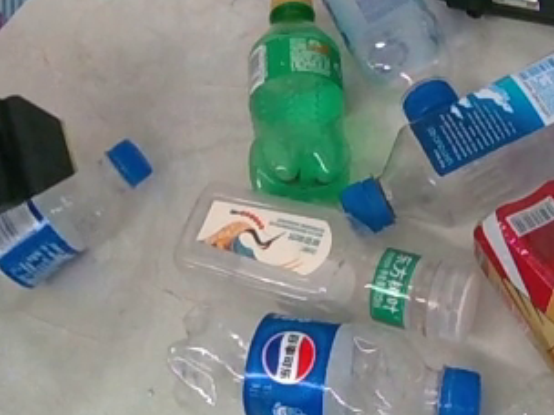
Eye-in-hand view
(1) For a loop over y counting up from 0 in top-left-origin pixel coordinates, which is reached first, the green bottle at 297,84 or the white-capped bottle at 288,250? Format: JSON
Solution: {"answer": "the green bottle"}
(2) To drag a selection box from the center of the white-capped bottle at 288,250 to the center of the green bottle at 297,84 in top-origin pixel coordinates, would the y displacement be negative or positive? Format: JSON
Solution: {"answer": "negative"}
